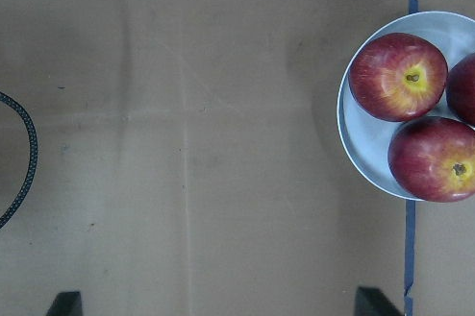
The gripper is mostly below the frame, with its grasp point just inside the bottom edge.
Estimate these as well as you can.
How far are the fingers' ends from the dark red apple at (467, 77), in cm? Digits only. 35.5
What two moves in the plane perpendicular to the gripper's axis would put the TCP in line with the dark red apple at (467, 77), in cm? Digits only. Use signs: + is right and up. [24.2, 9.1]
